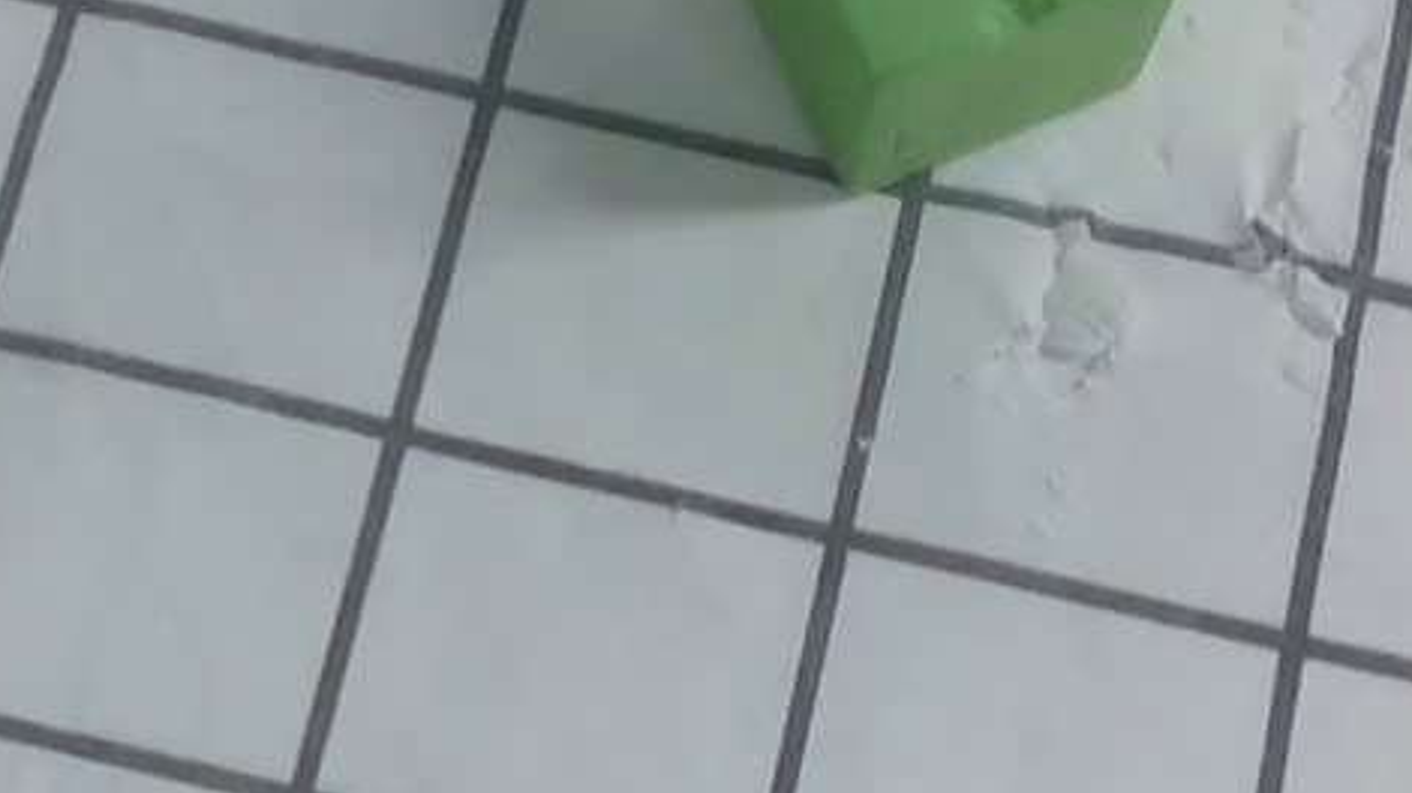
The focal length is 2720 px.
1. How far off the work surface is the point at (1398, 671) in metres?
~0.000 m
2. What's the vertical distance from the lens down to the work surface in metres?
~0.284 m
